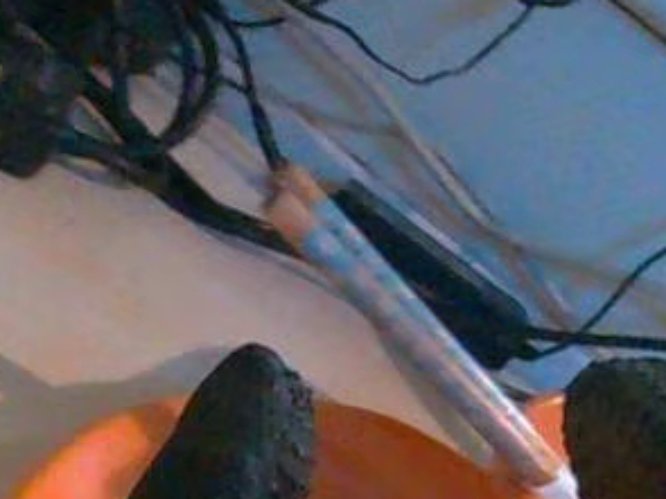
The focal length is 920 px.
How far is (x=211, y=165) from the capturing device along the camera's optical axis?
17.91 inches

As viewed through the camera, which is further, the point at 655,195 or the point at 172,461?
the point at 655,195

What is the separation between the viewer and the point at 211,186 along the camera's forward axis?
0.435 m

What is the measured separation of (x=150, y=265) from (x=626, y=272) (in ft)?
1.026

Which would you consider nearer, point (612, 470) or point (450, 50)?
point (612, 470)

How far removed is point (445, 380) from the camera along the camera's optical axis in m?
0.188

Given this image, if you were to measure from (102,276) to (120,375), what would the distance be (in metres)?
0.054

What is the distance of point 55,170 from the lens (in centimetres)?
33.4

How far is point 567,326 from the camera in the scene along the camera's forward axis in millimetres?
531

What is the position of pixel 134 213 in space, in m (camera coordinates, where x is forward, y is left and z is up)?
(0.347, 0.075, 0.012)

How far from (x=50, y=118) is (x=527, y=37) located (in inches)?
11.86

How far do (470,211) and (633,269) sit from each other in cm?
10.0

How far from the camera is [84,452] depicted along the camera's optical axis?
176 mm

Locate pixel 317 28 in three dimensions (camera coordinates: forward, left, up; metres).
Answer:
(0.547, 0.009, 0.128)

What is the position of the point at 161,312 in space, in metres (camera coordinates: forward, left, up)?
(0.290, 0.054, -0.021)

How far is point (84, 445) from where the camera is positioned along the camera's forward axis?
17.8 centimetres

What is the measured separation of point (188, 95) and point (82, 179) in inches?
3.08

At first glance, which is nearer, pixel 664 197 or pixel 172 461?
pixel 172 461

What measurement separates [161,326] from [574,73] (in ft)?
1.073

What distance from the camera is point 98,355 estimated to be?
241 mm

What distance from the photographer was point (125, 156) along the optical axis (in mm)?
366
